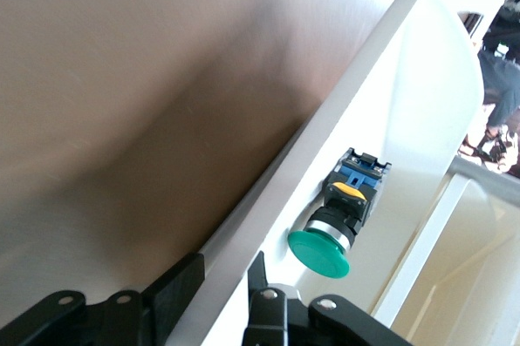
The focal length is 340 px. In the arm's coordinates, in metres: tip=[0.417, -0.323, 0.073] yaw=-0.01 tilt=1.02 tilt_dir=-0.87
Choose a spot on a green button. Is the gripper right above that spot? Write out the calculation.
Green button: pixel (317, 250)
Spot straight below the gripper: (130, 181)
Offset right in the picture ~ 0.047 m
Offset up in the picture ~ -0.017 m
Picture right, in the arm's axes = (cos(yaw), sin(yaw)) = (cos(-0.01), sin(-0.01)) = (1.000, -0.010)
Picture up, in the arm's axes = (-sin(yaw), cos(yaw)) = (0.010, 1.000)
Move = offset right * picture right + offset up * picture up = 0.047 * (1.000, -0.010) + (-0.017) * (0.010, 1.000) = (0.047, -0.017) m
Goal = tip + move = (0.417, -0.323) + (0.047, -0.017) = (0.464, -0.340) m
Distance to move = sqrt(0.047**2 + (-0.017)**2) = 0.050 m
Lined up (within 0.02 m)? 0.050 >= 0.02, so no
